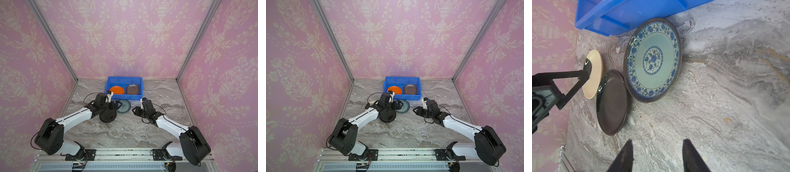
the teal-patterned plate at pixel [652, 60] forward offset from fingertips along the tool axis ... 17.3 centimetres
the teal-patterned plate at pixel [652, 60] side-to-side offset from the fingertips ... left: 0.9 centimetres
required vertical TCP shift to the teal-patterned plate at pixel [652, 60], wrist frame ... up: 0.7 centimetres
